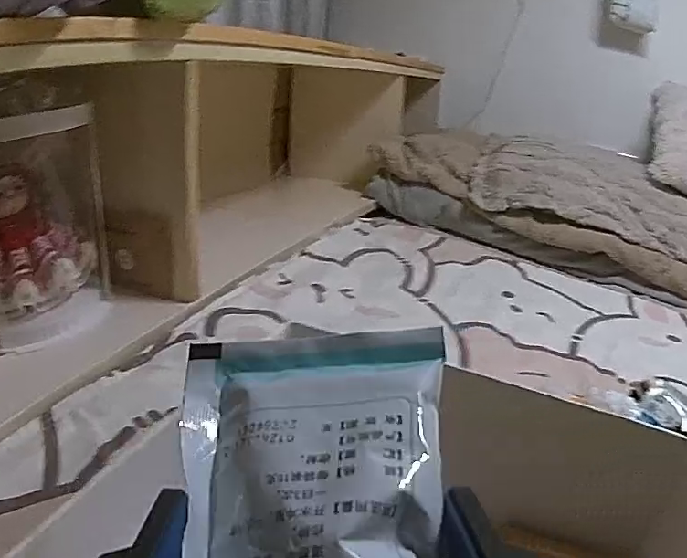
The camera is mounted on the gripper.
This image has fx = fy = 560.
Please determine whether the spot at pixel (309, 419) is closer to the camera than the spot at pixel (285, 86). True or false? true
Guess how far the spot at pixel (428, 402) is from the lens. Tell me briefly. The camera is 12.4cm from the spot at pixel (428, 402).
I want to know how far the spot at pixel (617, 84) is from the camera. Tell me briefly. About 121.2cm.
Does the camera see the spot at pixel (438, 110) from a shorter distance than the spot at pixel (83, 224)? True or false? false
